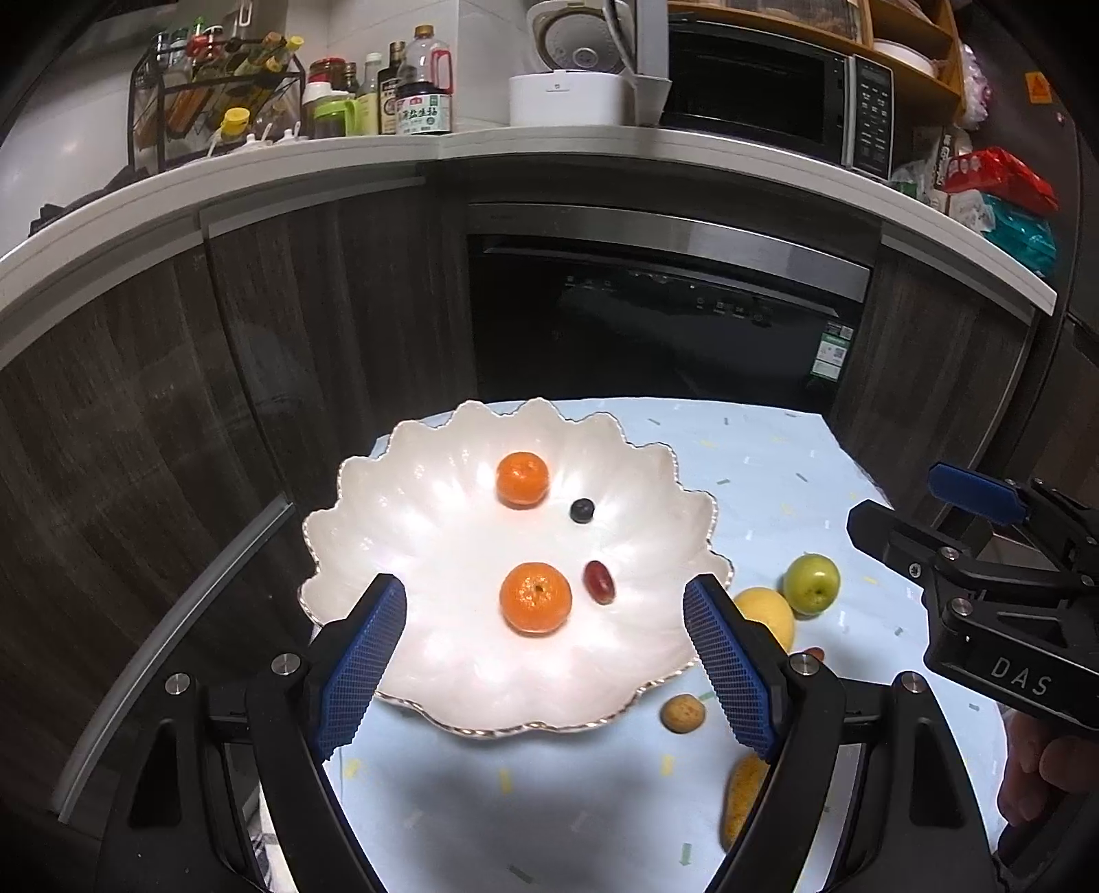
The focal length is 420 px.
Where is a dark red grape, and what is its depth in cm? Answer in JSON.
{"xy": [599, 581], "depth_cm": 28.9}
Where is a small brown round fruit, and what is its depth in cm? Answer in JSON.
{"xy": [683, 713], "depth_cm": 21.2}
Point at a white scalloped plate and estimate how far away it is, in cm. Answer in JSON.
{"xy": [385, 508], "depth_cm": 31.3}
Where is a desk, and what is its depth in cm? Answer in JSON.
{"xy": [755, 453], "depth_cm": 43.2}
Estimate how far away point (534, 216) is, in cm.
52.1
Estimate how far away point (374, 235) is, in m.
0.456
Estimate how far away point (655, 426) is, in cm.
46.4
